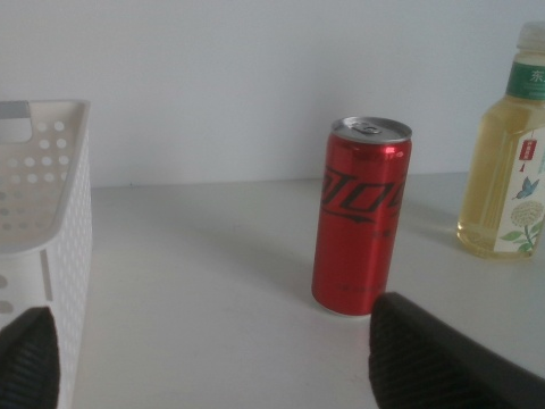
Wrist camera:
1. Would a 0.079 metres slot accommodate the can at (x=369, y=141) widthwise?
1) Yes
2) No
1
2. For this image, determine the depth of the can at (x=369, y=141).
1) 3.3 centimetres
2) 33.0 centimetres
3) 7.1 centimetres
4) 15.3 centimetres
2
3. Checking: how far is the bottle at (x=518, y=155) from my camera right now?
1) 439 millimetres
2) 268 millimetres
1
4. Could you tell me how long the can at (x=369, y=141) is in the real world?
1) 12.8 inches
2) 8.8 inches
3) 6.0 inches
3
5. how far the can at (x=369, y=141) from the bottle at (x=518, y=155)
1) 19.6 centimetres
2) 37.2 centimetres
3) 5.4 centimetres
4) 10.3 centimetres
1
